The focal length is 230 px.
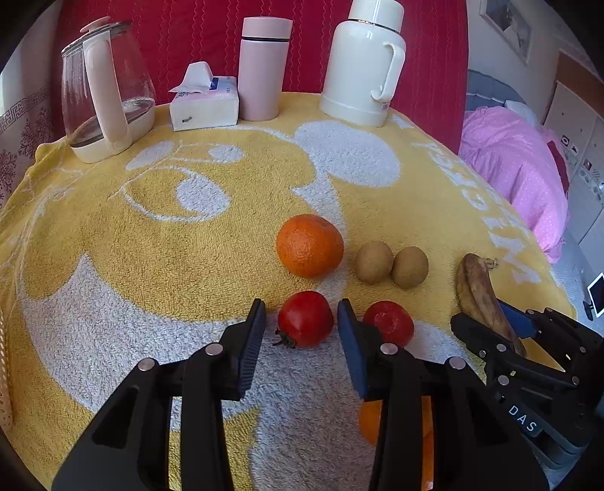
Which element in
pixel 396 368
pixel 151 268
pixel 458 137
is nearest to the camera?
pixel 396 368

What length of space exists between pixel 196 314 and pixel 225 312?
1.8cm

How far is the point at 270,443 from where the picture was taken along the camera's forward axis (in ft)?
0.27

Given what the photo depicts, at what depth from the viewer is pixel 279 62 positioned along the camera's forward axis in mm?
232

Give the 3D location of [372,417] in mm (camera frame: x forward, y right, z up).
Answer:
(76, 31, -73)

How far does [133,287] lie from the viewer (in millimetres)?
121

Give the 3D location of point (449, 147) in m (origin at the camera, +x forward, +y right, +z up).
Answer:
(0.890, 0.739, 0.492)

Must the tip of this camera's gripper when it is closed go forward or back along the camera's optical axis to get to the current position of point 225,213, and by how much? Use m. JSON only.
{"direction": "forward", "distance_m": 0.038}

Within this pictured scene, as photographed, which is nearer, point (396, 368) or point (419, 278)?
point (396, 368)

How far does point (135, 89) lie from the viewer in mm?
202

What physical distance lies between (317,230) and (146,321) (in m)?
0.11

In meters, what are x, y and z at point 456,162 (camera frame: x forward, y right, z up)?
(0.307, 0.265, 0.144)

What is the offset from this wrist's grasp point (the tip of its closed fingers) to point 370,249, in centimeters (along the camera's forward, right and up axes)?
(0.9, 4.4, 3.4)

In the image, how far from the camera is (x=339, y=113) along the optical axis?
0.33 m

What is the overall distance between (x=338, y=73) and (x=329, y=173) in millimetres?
218

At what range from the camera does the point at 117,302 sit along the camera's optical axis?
0.11 m

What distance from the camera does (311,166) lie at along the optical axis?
0.718 ft

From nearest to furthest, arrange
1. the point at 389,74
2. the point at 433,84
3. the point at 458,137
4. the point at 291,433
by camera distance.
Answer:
the point at 291,433, the point at 389,74, the point at 433,84, the point at 458,137

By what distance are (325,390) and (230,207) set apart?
142 millimetres

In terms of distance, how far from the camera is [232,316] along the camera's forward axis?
0.401 feet

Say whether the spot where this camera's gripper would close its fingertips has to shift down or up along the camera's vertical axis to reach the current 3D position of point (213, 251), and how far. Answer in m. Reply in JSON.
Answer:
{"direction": "up", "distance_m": 0.032}

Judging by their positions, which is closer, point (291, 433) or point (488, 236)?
point (291, 433)

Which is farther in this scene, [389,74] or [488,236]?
[389,74]

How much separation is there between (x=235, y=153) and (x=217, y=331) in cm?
17.1

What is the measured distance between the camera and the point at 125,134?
19.1 cm

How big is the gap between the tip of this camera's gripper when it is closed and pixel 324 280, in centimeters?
2.6

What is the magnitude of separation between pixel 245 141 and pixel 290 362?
0.721 feet
